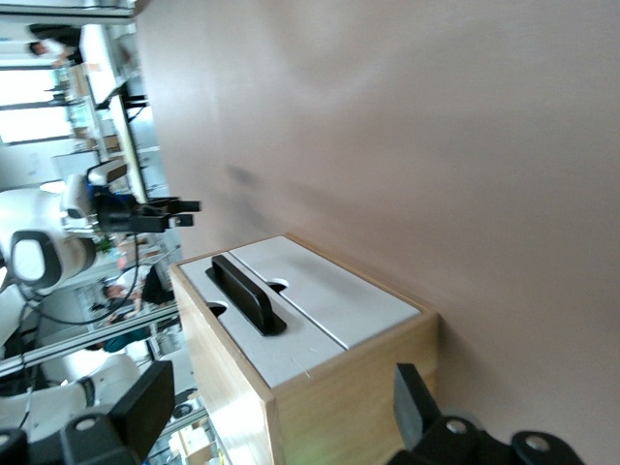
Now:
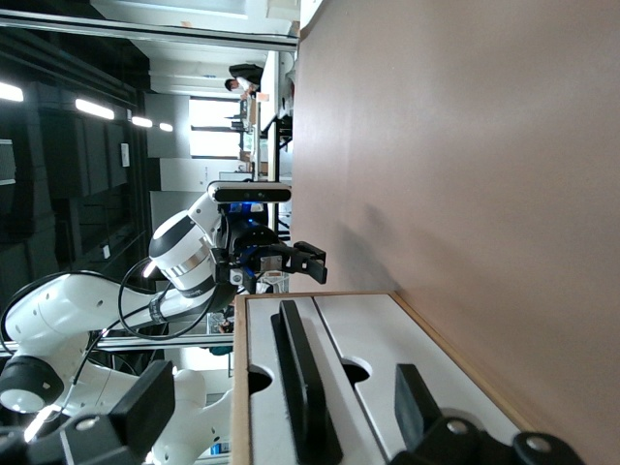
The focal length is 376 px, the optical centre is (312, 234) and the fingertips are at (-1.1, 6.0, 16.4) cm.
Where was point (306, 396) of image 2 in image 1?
[258, 301]
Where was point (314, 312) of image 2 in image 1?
[234, 260]
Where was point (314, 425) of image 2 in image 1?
[266, 316]
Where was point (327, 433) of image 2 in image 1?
[274, 318]
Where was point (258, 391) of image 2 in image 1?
[221, 314]
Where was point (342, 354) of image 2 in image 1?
[265, 279]
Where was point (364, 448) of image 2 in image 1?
[297, 319]
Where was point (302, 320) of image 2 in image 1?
[233, 264]
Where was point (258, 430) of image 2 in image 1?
[232, 331]
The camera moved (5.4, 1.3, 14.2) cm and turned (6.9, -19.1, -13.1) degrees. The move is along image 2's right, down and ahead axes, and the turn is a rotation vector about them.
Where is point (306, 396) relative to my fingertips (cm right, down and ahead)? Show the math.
Same point in image 1: (258, 301)
Lens distortion: small
With the camera's turn undone = (258, 301) rotated by (-6.9, 19.1, 13.1) degrees = (364, 349)
Disparity in x = 364 − 306 = 58 px
Pixels from centre = 364 − 312 = 52 px
Depth = (focal length × move right − pixels from centre × move ahead) ÷ disparity = (376 × 5.4 − 52 × 14.2) ÷ 58 = (2030.4 − 738.4) ÷ 58 = 1292 ÷ 58 = 22.3 cm
Right of the camera = (x − centre x) × depth ÷ focal length = (306 − 312) × 22.3 ÷ 376 = -0.4 cm
Down from the camera = (y − centre y) × depth ÷ focal length = (396 − 234) × 22.3 ÷ 376 = 9.6 cm
From the fingertips = (right, down, depth) − fingertips = (-0.4, 9.6, 22.3) − (-1.1, 6.0, 16.4) = (0.7, 3.6, 5.9) cm
Between the fingers? no
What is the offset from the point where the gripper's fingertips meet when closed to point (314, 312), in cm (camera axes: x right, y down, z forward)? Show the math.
Same point in image 1: (234, 260)
Lens distortion: small
With the camera's turn undone = (234, 260) rotated by (-6.9, 19.1, 13.1) degrees = (350, 301)
Disparity in x = 350 − 314 = 36 px
Pixels from centre = 350 − 312 = 38 px
Depth = (focal length × move right − pixels from centre × move ahead) ÷ disparity = (376 × 5.4 − 38 × 14.2) ÷ 36 = (2030.4 − 539.6) ÷ 36 = 1490.8 ÷ 36 = 41.4 cm
Right of the camera = (x − centre x) × depth ÷ focal length = (314 − 312) × 41.4 ÷ 376 = 0.2 cm
Down from the camera = (y − centre y) × depth ÷ focal length = (312 − 234) × 41.4 ÷ 376 = 8.6 cm
From the fingertips = (right, down, depth) − fingertips = (0.2, 8.6, 41.4) − (-1.1, 6.0, 16.4) = (1.3, 2.6, 25.0) cm
Between the fingers? no
